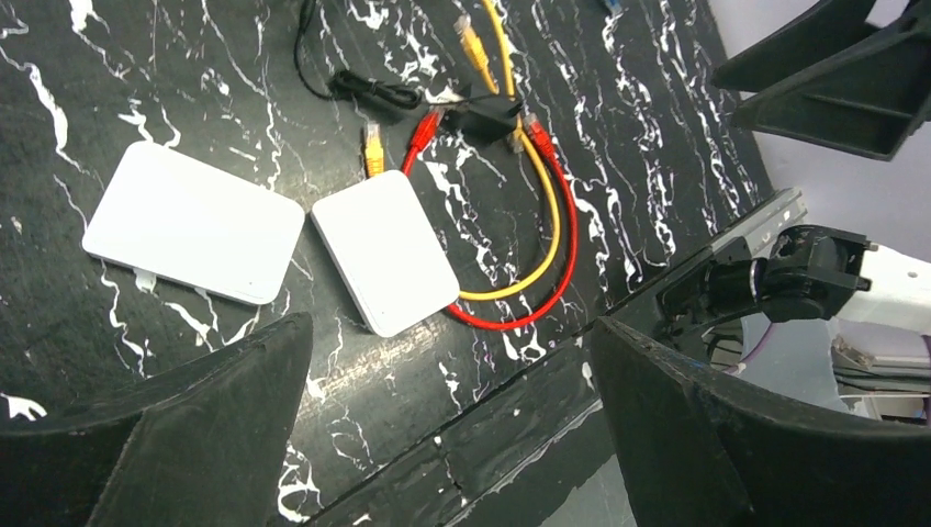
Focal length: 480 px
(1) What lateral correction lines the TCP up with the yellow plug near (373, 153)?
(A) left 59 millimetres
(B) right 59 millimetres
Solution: (A) left 59 millimetres
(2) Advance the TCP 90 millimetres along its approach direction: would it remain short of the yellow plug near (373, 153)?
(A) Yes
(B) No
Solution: (A) Yes
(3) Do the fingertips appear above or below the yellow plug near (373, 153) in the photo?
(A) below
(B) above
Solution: (A) below
